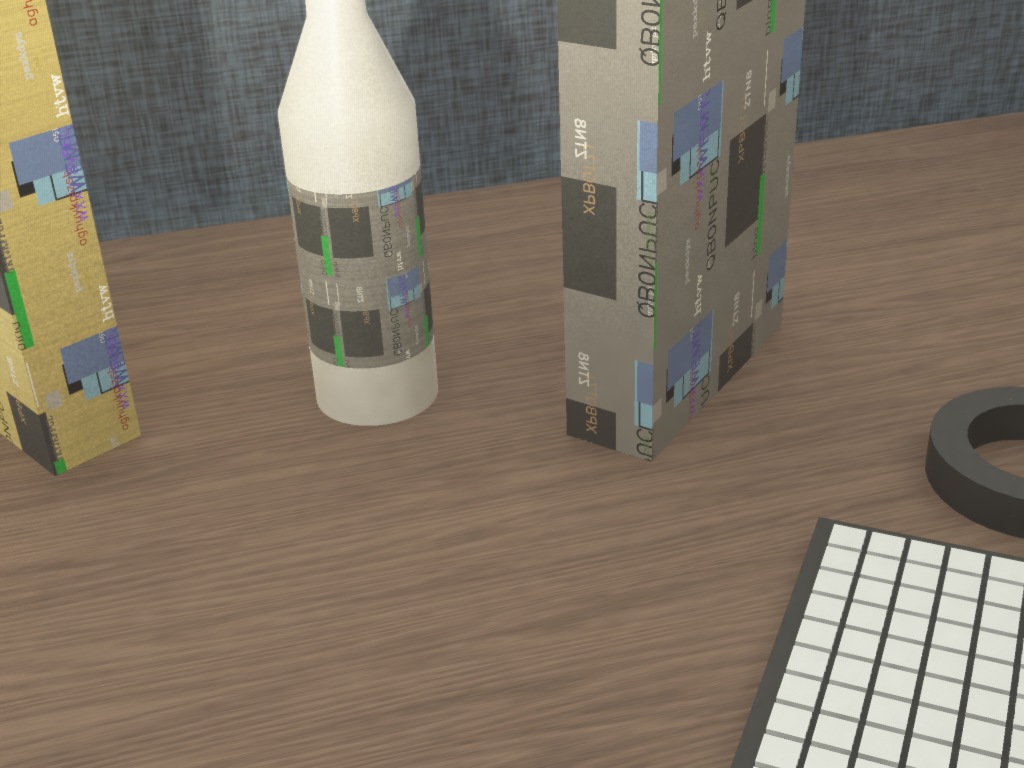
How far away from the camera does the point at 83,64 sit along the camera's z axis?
1021 mm

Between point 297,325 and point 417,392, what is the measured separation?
15.0 centimetres

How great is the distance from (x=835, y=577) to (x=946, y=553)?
0.062 metres

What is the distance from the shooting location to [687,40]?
653mm

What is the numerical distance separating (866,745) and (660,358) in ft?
0.827

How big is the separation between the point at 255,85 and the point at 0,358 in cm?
39.4

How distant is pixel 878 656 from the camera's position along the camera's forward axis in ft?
1.941

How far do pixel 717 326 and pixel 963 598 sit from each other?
23.0 cm

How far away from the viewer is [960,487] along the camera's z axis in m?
0.694

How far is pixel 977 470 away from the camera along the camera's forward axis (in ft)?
2.273

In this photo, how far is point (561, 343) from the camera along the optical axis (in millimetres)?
875

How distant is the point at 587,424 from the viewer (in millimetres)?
766

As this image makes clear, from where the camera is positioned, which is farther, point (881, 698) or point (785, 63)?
point (785, 63)

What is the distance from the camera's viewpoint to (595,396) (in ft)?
2.470

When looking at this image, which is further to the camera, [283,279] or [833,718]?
[283,279]

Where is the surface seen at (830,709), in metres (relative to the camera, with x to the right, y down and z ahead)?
(0.135, 0.138, 0.561)

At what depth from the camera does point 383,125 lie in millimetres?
708

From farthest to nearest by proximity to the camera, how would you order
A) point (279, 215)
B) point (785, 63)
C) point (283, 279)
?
point (279, 215) → point (283, 279) → point (785, 63)

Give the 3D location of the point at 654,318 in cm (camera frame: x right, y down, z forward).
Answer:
(7.6, -3.5, 70.5)

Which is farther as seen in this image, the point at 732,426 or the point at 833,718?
the point at 732,426

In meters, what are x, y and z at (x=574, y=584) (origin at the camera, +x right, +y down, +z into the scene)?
(0.031, 0.101, 0.664)

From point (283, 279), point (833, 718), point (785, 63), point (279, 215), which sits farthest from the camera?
point (279, 215)

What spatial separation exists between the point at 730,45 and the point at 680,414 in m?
0.210
